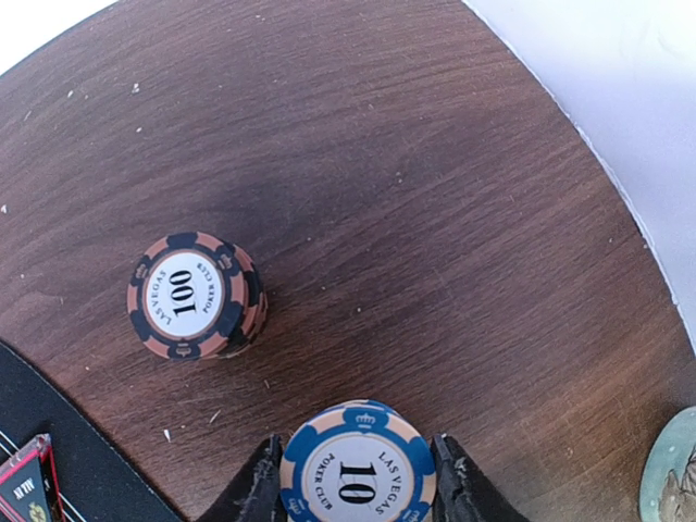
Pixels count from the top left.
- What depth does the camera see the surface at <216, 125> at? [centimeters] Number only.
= 16.7
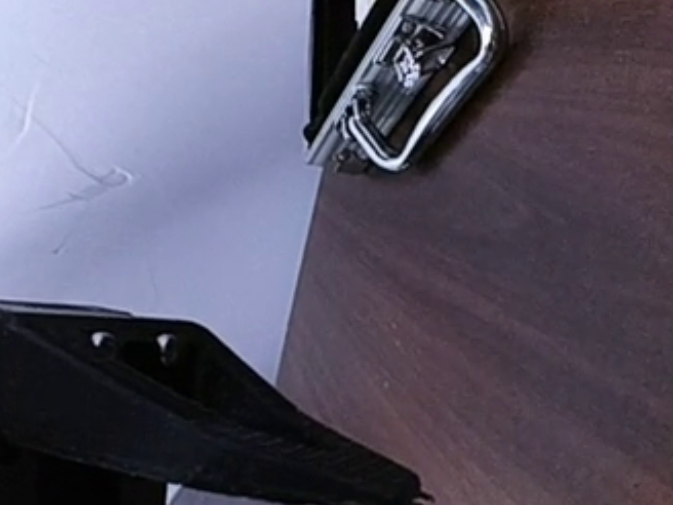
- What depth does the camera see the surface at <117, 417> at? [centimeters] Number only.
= 10.8
